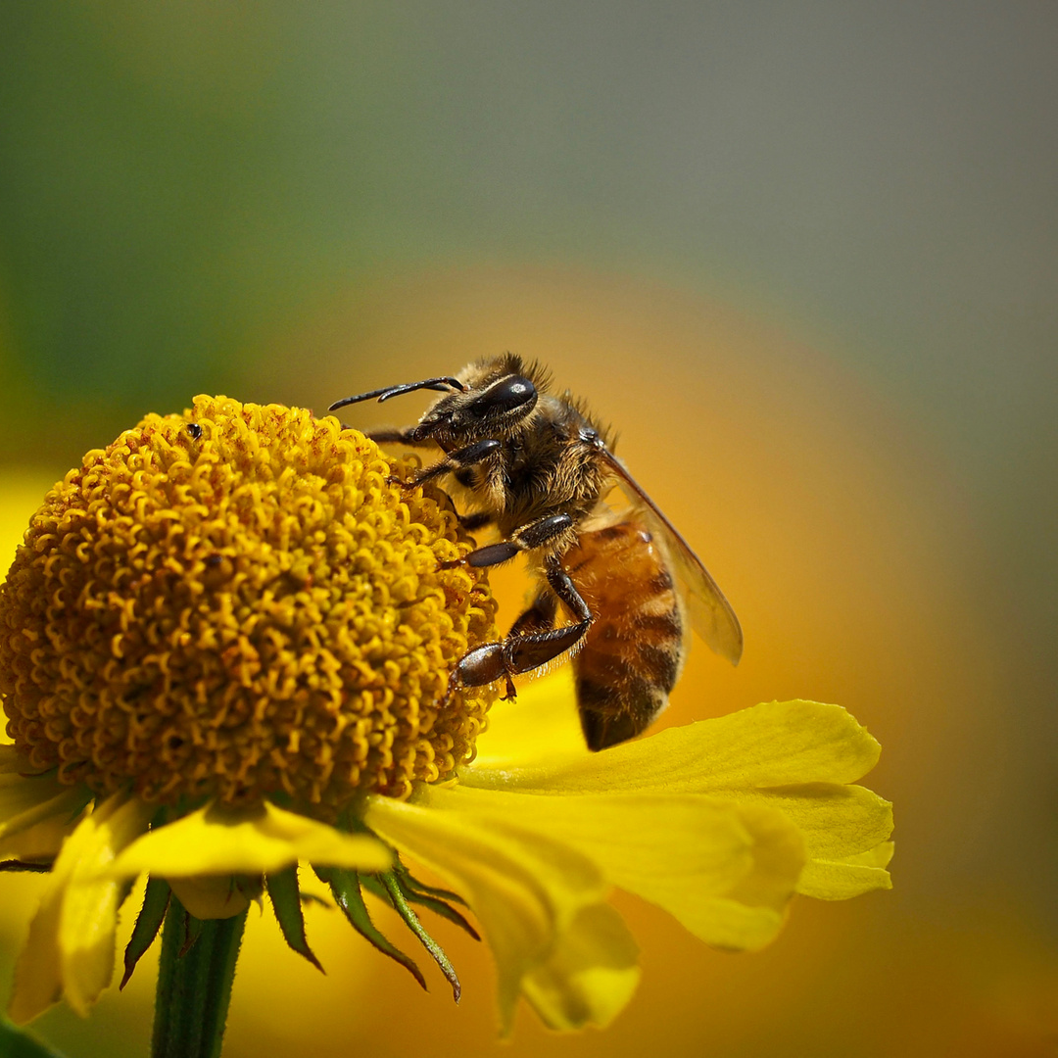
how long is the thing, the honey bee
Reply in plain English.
The overall length of the honey bee works out to 13 mm.
